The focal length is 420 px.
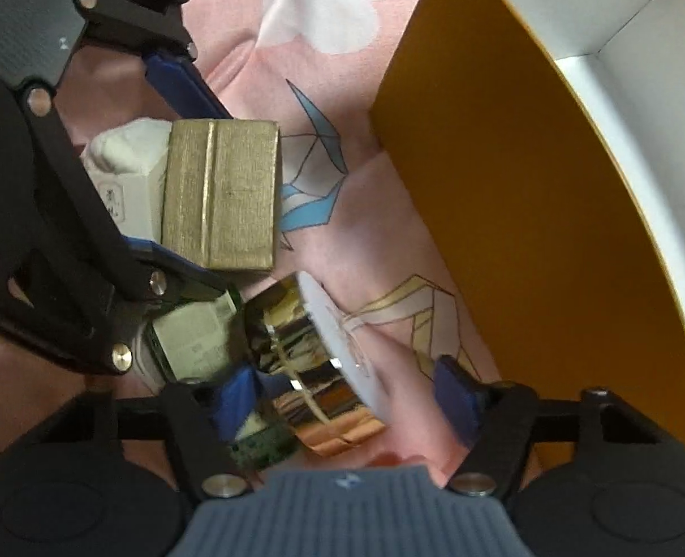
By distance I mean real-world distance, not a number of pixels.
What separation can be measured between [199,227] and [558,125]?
4.39 inches

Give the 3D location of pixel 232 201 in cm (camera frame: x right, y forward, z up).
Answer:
(-3.6, 13.3, 2.5)

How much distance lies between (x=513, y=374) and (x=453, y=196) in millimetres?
86

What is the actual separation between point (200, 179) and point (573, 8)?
0.215m

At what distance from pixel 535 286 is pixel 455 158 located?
2.22 inches

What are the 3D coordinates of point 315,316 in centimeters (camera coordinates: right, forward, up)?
(-0.9, 14.2, -1.3)

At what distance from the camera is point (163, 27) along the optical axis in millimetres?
113

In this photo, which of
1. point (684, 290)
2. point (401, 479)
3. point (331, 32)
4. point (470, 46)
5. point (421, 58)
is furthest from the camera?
point (684, 290)

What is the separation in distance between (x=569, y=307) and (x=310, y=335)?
8.7 centimetres

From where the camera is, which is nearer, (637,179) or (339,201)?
(339,201)

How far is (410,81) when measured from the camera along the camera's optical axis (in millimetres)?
155

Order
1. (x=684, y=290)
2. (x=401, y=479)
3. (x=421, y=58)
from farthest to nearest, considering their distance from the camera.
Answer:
(x=684, y=290) > (x=421, y=58) > (x=401, y=479)

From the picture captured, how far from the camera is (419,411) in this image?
187 mm

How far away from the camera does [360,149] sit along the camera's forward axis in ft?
0.669

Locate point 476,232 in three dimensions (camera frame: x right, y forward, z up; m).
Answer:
(0.053, 0.163, 0.018)

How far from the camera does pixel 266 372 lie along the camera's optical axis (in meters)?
0.137

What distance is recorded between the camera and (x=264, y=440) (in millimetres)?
152

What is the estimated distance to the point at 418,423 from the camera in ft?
0.609

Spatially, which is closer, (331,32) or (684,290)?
(331,32)

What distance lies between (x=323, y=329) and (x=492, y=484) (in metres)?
0.090

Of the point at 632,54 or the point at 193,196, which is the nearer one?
the point at 193,196

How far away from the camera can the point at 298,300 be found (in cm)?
14.1

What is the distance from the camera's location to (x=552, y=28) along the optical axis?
193 millimetres
